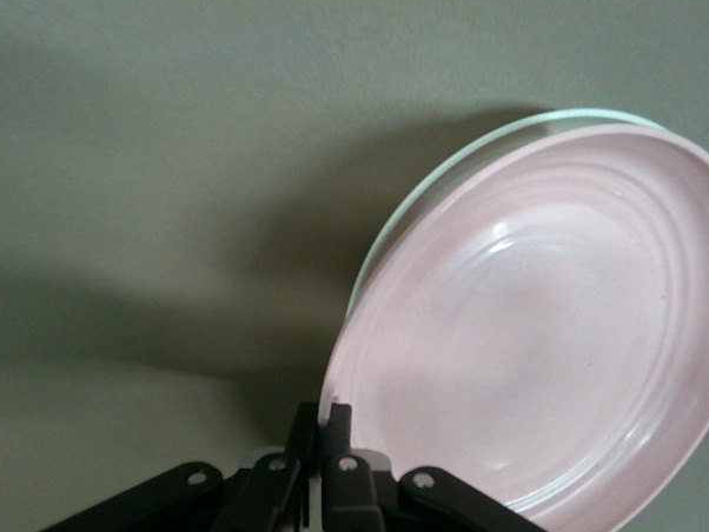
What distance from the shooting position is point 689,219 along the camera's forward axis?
7.45 inches

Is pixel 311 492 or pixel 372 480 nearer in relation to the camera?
pixel 372 480

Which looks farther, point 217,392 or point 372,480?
point 217,392

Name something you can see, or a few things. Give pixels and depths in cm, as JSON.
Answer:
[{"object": "pink plate", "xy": [537, 340], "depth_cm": 20.5}]

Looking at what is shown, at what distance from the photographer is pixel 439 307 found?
0.184 m

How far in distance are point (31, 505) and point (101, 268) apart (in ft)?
0.391

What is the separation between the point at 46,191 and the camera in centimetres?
16.3

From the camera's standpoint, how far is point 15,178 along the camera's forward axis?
0.523 ft

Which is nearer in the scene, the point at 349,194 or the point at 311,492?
the point at 311,492

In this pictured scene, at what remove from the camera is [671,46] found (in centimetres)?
19.7

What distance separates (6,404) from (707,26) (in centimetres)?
33.5

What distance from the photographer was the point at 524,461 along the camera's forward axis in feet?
0.717

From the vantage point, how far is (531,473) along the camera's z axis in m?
0.220

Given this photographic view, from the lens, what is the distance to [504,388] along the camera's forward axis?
20.8 centimetres

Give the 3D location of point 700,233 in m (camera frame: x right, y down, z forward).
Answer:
(0.147, -0.014, 0.193)

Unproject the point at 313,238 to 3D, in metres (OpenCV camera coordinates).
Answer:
(-0.017, -0.011, 0.190)

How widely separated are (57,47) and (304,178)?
0.093 metres

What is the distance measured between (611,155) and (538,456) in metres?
0.144
